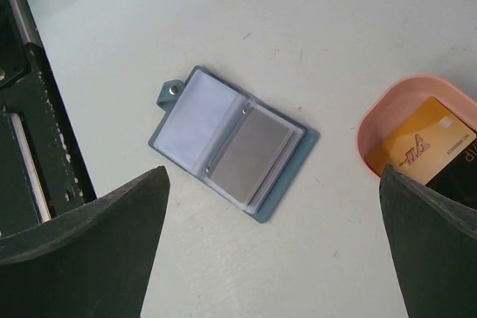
Prompt: Give an estimate of the overall length of the card holder at pixel x=241, y=147. Measure in cm.
Response: 16.9 cm.

Prompt: How wide is the card holder at pixel x=241, y=147 where the fingers would close on it? Measure in cm.
Response: 10.1 cm.

Prompt: Quick one: depth of the card holder at pixel x=241, y=147? Measure in cm.
Response: 37.9 cm.

